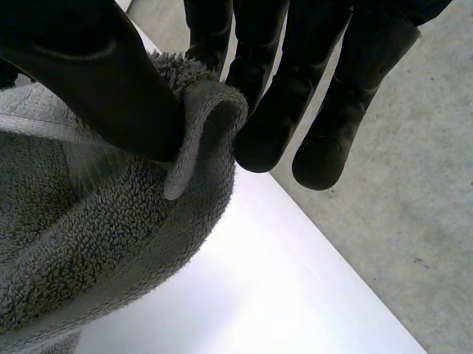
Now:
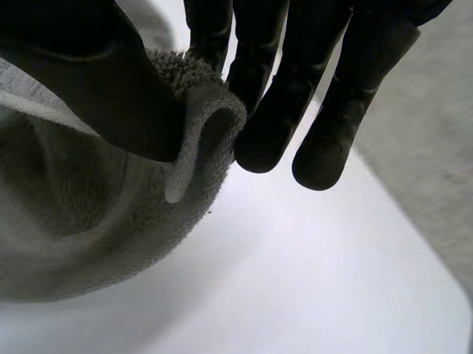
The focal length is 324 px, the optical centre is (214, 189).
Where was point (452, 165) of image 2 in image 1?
[419, 249]
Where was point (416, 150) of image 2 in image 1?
[383, 234]
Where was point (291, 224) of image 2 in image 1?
[269, 333]
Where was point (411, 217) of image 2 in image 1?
[388, 304]
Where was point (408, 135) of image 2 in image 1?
[374, 220]
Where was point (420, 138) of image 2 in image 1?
[386, 222]
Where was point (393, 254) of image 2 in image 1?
[378, 352]
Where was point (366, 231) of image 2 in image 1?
[348, 328]
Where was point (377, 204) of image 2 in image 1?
[353, 293]
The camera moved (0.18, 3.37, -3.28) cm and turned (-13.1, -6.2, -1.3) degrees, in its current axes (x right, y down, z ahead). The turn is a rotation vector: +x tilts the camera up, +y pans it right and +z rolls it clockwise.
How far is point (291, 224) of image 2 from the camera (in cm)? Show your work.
Match in image 1: (269, 333)
Lens distortion: small
Without the rotation = (269, 333) rotated by (13.1, 6.2, 1.3) degrees = (298, 255)
Disparity in y = 255 - 224 = 31 px
Pixels from centre = 255 - 189 = 66 px
Depth = (focal length * move down - pixels from centre * move ahead) / disparity = (324 * 3.37 - 66 * (-3.28)) / 31 = (1091.88 - (-216.48)) / 31 = 1308.36 / 31 = 42.2 cm
